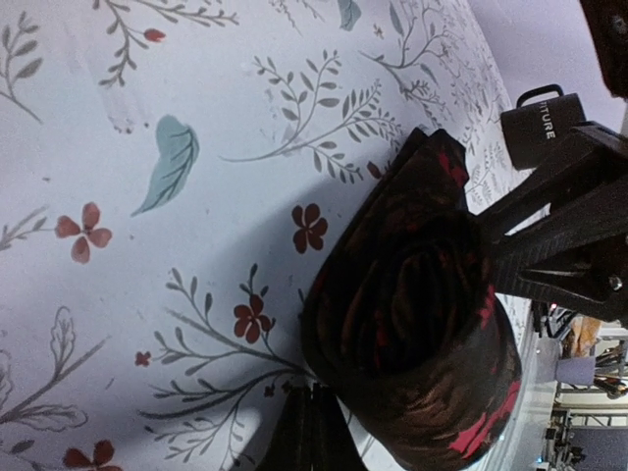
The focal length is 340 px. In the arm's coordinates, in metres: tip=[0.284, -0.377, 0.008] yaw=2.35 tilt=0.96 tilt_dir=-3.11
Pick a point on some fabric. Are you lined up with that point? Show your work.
Fabric: pixel (406, 331)
Where the gripper would land if lowered straight down: (312, 400)
Error right in the image ≈ 0.013 m
Error up in the image ≈ 0.022 m
Image right, in the arm's axes = (cos(yaw), sin(yaw)) = (cos(2.35), sin(2.35)) = (-0.703, 0.711)
Image up, in the arm's axes = (-sin(yaw), cos(yaw)) = (-0.711, -0.703)
Move = error right · image right + error up · image up = 0.013 · (-0.703, 0.711) + 0.022 · (-0.711, -0.703) = (-0.025, -0.006) m
Target = tip + move = (0.284, -0.377) + (-0.025, -0.006) = (0.259, -0.383) m
Distance to move = √((-0.025)² + (-0.006)²) = 0.026 m
Lined up (within 0.02 m)? 0.026 ≥ 0.02, so no
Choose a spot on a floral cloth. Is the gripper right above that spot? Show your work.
Floral cloth: pixel (197, 144)
Where the gripper would land if lowered straight down: (312, 400)
Error right in the image ≈ -0.039 m
Error up in the image ≈ 0.072 m
Image right, in the arm's axes = (cos(yaw), sin(yaw)) = (cos(2.35), sin(2.35)) = (-0.703, 0.711)
Image up, in the arm's axes = (-sin(yaw), cos(yaw)) = (-0.711, -0.703)
Move = error right · image right + error up · image up = -0.039 · (-0.703, 0.711) + 0.072 · (-0.711, -0.703) = (-0.024, -0.078) m
Target = tip + move = (0.284, -0.377) + (-0.024, -0.078) = (0.260, -0.455) m
Distance to move = √((-0.024)² + (-0.078)²) = 0.082 m
Lined up (within 0.02 m)? 0.082 ≥ 0.02, so no
